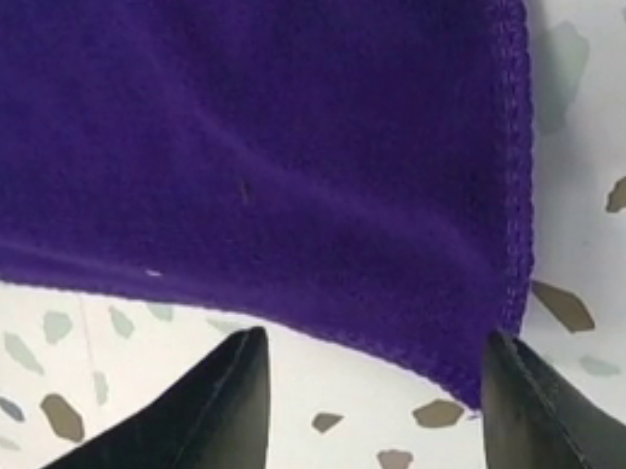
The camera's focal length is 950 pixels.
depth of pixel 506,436 The depth is 0.119 meters.
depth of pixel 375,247 The depth is 0.203 meters.
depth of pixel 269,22 The depth is 0.187 meters.
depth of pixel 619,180 The depth is 0.182 meters.
